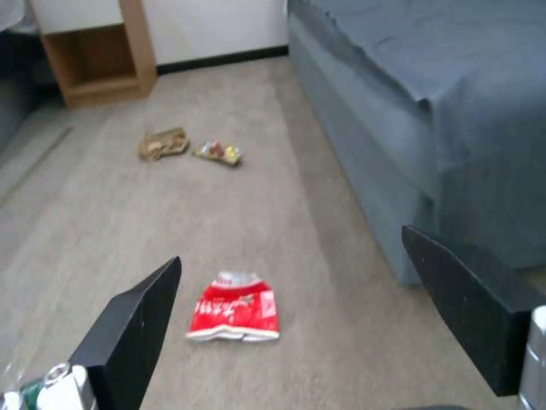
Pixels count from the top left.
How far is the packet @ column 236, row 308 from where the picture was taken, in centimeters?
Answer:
around 52.5 cm
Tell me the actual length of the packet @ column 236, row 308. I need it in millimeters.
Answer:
around 152 mm
